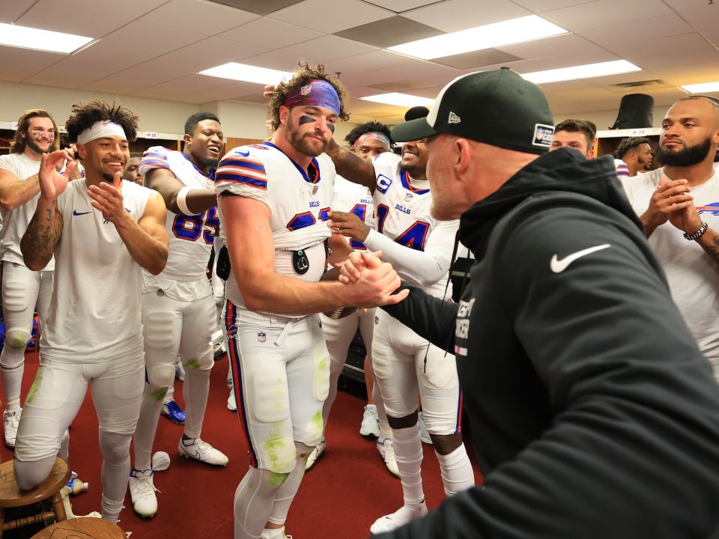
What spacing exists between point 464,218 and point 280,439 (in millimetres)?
1306

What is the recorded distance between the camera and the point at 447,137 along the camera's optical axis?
44.5 inches

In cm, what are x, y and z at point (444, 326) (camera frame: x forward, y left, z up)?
(149, -22, -15)

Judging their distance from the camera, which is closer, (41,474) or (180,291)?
(41,474)

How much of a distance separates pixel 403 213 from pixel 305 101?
95 centimetres

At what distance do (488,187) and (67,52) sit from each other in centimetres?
807

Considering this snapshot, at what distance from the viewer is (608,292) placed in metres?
0.59

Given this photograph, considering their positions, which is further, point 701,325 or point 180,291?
point 180,291

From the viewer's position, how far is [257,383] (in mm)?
2047

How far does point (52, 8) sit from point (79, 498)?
4857 mm

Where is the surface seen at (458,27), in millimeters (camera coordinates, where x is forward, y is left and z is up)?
(5934, -1041, 2532)

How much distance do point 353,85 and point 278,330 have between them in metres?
7.99

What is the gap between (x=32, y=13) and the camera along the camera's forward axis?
19.6ft

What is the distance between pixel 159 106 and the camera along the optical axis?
1160 centimetres

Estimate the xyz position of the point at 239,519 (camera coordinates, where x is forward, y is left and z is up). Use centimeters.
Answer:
(210, 43, -91)

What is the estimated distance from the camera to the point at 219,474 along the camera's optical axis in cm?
332

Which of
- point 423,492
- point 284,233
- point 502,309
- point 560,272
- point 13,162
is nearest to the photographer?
point 560,272

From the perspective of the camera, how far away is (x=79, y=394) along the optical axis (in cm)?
233

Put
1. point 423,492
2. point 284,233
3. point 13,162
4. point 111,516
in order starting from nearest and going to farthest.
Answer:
point 284,233
point 111,516
point 423,492
point 13,162

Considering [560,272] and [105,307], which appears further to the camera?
[105,307]

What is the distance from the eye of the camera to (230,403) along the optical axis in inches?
168

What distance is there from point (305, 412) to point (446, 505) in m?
1.65

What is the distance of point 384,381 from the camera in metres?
2.79
